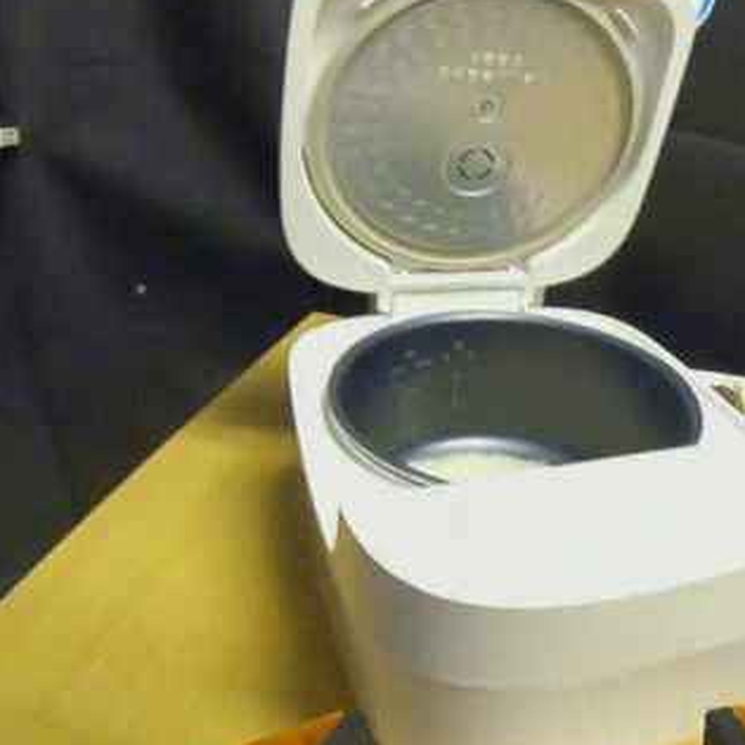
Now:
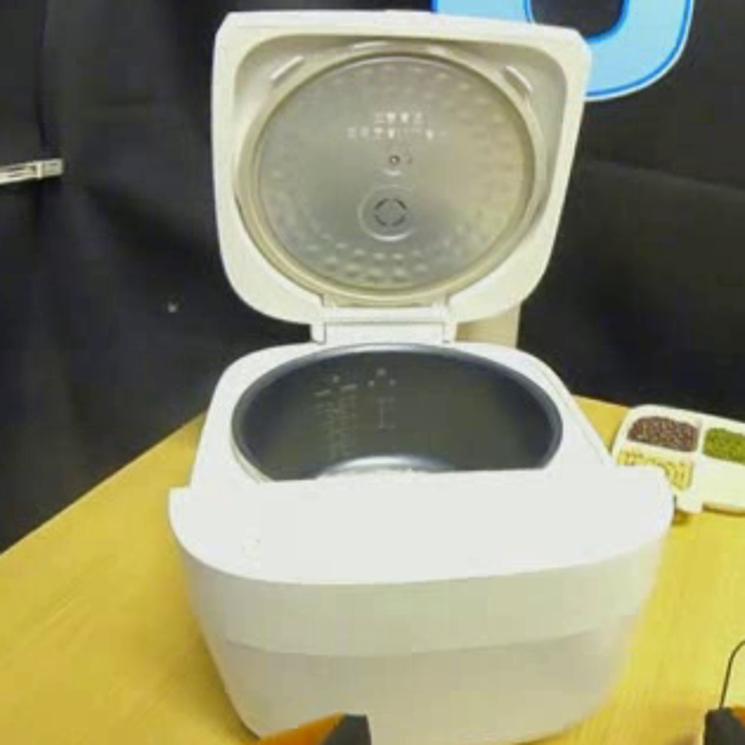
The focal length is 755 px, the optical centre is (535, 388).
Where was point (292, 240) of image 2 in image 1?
[364, 196]
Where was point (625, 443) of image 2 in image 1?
hidden
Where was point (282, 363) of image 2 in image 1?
[364, 335]
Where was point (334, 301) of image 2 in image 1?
[405, 266]
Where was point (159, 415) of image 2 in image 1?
[148, 411]
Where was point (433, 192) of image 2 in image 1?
[523, 142]
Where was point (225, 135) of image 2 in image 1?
[300, 75]
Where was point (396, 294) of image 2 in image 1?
[470, 256]
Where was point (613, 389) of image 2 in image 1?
hidden
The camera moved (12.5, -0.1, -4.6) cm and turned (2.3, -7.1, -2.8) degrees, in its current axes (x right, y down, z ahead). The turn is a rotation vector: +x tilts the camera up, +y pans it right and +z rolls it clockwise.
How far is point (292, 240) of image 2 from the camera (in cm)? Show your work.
In image 1: (364, 196)
Lens distortion: too large to triangulate
Depth ≈ 48.9 cm
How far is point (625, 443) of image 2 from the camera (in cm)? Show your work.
In image 1: hidden, so can't triangulate
Depth ≈ 70.2 cm
